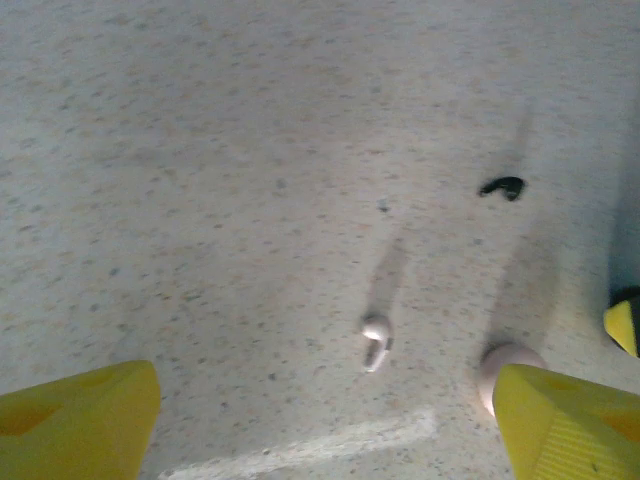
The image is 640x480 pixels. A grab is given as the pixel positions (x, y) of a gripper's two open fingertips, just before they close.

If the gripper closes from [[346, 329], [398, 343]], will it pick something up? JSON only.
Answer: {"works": true}

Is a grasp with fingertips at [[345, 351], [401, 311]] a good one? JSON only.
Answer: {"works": false, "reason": "slips"}

